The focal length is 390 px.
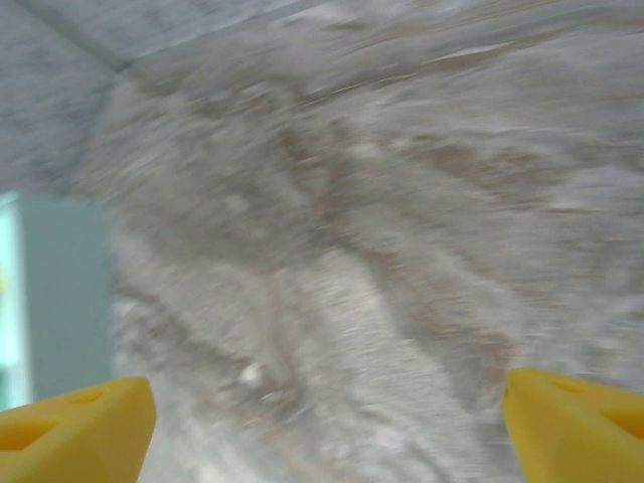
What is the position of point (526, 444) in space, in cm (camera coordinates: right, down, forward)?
(4.4, 4.4, 8.5)

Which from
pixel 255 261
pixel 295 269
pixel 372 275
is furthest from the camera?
pixel 255 261

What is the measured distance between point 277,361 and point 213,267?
5.24 inches

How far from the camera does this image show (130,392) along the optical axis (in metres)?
0.084

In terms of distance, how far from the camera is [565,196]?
9.78 inches

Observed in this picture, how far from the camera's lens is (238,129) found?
0.463 meters

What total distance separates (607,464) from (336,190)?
0.995 ft

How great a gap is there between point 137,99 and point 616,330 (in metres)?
0.701

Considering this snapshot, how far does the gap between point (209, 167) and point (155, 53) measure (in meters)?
0.343

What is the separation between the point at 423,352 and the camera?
0.873 ft

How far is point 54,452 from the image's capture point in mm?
62

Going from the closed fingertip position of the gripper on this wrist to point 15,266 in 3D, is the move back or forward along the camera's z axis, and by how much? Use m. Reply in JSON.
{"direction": "forward", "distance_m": 0.055}

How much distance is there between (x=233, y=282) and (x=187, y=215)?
0.418 ft

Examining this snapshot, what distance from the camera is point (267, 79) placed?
46.5 cm

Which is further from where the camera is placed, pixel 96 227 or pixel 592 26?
pixel 592 26

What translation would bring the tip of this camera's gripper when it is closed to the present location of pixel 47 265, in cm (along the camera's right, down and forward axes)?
(-11.3, -2.6, 6.4)

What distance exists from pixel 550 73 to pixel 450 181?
0.336 ft

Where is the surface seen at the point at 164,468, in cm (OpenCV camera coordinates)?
(-14.6, 20.9, 35.8)

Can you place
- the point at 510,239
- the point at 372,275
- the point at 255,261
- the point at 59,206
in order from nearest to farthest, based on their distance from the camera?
the point at 59,206 → the point at 510,239 → the point at 372,275 → the point at 255,261

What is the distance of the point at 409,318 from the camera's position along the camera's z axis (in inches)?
10.99

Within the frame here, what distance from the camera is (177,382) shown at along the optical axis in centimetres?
38.4

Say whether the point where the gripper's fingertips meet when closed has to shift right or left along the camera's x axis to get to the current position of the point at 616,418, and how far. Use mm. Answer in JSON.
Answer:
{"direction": "right", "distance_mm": 52}

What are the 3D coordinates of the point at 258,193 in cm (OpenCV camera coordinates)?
(-6.8, -5.0, 40.8)

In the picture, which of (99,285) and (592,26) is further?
(592,26)

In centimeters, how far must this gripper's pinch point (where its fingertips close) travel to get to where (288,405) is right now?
23.7

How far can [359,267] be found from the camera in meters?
0.314

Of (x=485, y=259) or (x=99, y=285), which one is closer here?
(x=99, y=285)
